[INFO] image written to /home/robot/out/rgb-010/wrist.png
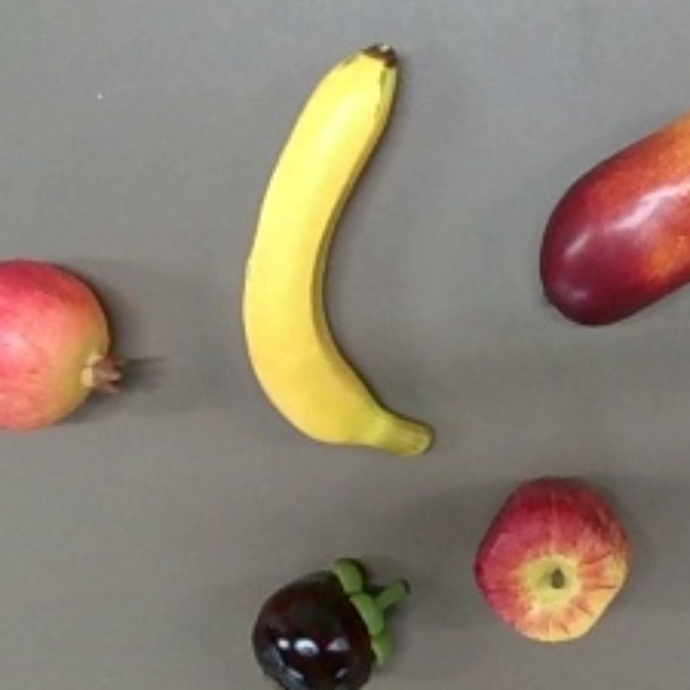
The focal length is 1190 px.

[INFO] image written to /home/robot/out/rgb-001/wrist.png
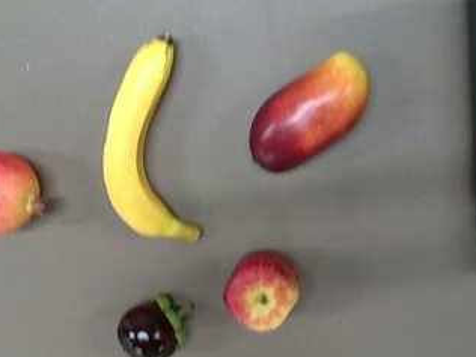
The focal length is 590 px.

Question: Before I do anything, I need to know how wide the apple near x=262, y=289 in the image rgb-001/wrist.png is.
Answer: roughly 2.6 inches

